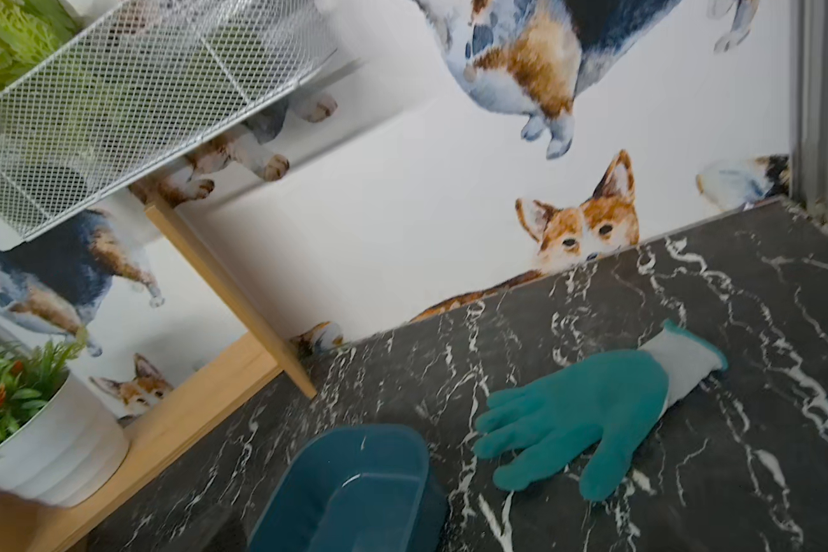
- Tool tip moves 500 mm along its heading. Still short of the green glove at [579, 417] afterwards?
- No.
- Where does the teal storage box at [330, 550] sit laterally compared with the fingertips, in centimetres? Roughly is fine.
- Maybe 11 cm left.
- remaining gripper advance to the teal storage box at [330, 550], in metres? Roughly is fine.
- 0.20 m.
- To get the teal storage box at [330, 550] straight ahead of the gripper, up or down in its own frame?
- It's down.
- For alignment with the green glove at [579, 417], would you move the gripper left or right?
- Right, I think.
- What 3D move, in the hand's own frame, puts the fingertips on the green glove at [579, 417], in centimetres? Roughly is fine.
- It's 12 cm right, 18 cm down and 23 cm forward in the gripper's frame.
